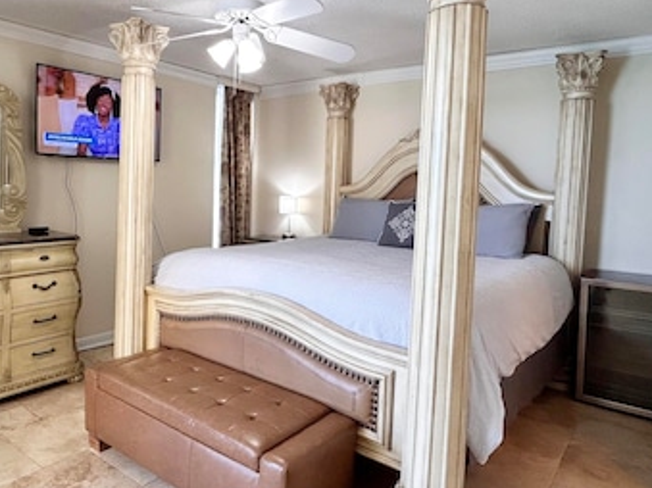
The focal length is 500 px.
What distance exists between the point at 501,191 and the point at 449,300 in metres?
2.54

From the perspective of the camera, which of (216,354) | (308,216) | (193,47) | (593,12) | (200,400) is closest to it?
(200,400)

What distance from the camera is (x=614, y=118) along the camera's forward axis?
3815 mm

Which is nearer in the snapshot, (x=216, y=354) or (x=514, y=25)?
(x=216, y=354)

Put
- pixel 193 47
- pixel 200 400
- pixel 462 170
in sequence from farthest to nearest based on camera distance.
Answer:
pixel 193 47 → pixel 200 400 → pixel 462 170

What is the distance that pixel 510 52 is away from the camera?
4024 mm

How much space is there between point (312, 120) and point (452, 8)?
3379 mm

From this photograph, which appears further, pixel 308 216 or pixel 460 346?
pixel 308 216

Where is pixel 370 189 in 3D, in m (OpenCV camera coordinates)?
(0.34, -0.50, 4.54)

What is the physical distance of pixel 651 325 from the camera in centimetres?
358

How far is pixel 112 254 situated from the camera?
393 cm

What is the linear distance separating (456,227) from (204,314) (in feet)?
4.64

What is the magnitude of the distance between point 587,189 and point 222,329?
2739 millimetres

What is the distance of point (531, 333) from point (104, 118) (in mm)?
3231

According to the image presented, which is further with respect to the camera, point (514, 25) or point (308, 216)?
point (308, 216)

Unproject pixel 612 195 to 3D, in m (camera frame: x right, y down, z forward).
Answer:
(1.93, -0.36, 3.86)

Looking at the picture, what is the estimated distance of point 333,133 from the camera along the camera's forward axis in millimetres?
4674

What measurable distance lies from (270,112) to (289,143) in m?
0.43

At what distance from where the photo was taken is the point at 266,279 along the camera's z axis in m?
2.46

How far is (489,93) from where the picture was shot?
13.8 feet

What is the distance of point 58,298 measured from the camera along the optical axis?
3.03 metres

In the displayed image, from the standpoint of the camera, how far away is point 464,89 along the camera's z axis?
5.65 ft

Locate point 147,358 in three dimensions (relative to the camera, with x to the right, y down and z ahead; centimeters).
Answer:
(-94, 59, 250)
